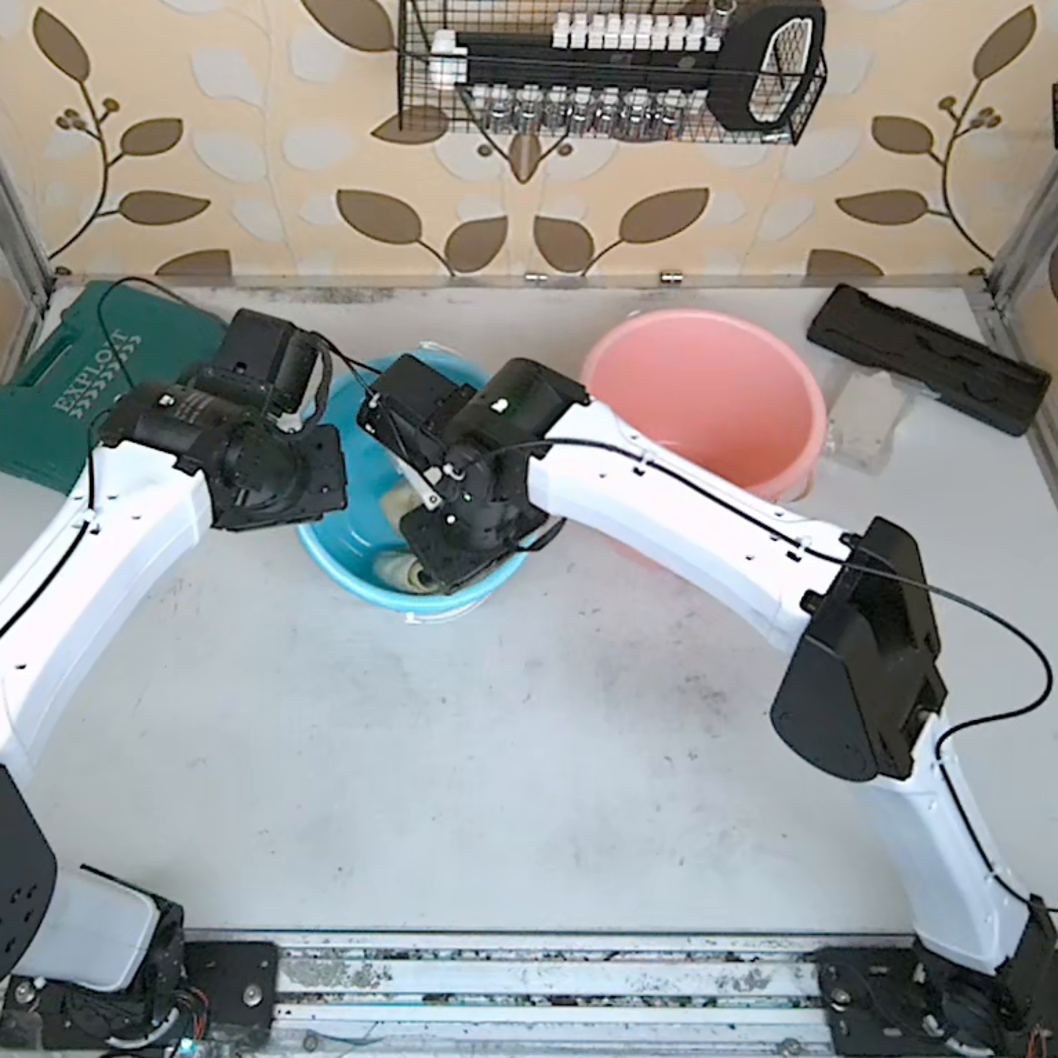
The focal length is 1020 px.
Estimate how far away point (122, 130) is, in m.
1.106
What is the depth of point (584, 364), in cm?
91.9
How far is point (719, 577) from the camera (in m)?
0.556
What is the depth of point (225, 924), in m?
0.783
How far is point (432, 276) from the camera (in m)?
1.264
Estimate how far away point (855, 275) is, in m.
1.253
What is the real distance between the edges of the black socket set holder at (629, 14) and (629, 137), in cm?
10.7
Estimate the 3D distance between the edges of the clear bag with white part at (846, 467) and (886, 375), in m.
0.120
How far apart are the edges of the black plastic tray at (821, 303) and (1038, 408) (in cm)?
25.0
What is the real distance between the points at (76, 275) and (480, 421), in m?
0.836
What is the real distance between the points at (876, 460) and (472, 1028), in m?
0.651
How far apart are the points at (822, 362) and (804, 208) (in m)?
0.185
